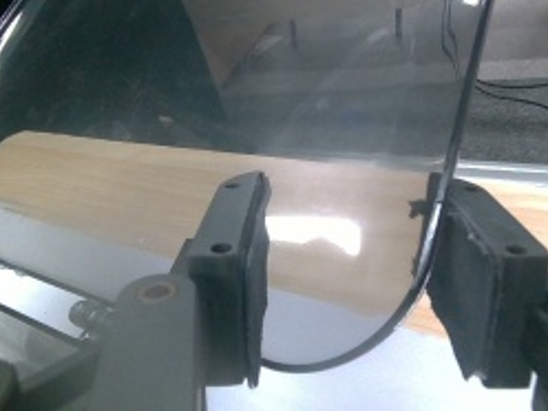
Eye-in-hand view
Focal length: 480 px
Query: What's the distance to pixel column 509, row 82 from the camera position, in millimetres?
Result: Approximately 1268 mm.
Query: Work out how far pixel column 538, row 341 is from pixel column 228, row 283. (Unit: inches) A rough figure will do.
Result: Roughly 2 in in a straight line.
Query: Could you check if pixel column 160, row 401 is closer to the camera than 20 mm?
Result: no
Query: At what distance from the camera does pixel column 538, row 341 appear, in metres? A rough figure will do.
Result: I'd say 0.07 m.
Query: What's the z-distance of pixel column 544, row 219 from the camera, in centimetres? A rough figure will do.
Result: Maybe 23 cm.
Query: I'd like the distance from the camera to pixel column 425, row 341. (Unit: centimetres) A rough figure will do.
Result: About 19 cm.
